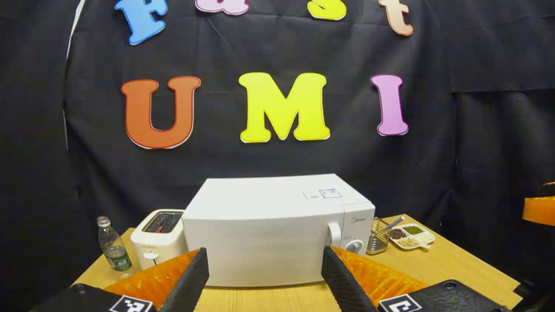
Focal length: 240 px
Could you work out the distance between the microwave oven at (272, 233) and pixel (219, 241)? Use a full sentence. As the crow flies, the microwave oven at (272, 233) to pixel (219, 241) is 10 cm.
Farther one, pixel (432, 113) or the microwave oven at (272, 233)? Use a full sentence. Seen from the camera, of pixel (432, 113) and the microwave oven at (272, 233) the further one is pixel (432, 113).
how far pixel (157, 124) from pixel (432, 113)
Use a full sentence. Pixel (432, 113) lies at a distance from pixel (157, 124) of about 115 cm.
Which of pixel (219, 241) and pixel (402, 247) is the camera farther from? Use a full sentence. Of the pair pixel (219, 241) and pixel (402, 247), the one farther out is pixel (402, 247).
